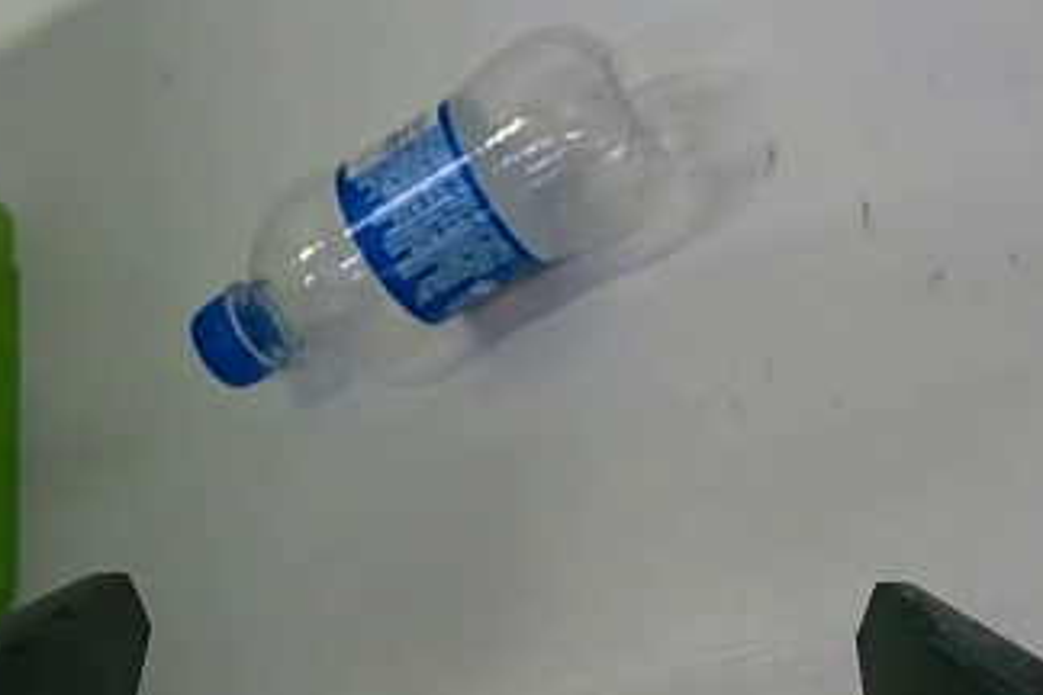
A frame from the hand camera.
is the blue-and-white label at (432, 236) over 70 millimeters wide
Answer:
no
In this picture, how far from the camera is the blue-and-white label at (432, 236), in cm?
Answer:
I'd say 36.0 centimeters.
